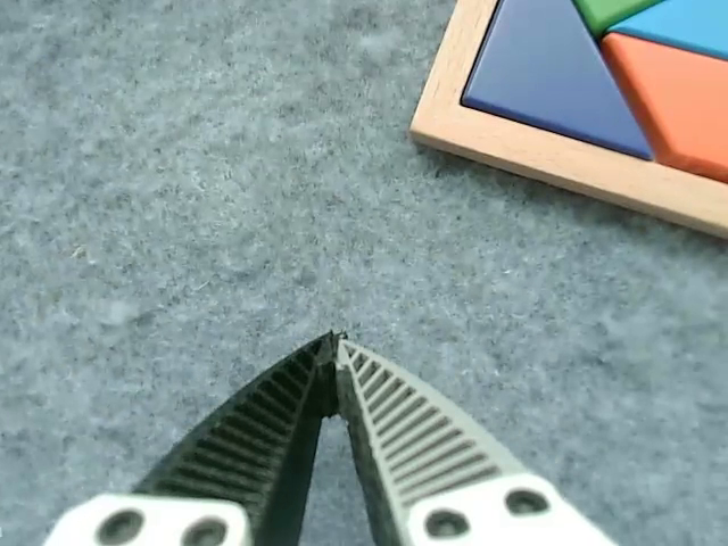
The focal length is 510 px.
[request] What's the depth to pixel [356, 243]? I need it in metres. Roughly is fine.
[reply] About 0.14 m
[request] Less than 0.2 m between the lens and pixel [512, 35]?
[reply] Yes
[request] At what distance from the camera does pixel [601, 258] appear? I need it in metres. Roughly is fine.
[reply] About 0.13 m
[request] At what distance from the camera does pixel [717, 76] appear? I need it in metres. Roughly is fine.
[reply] About 0.12 m
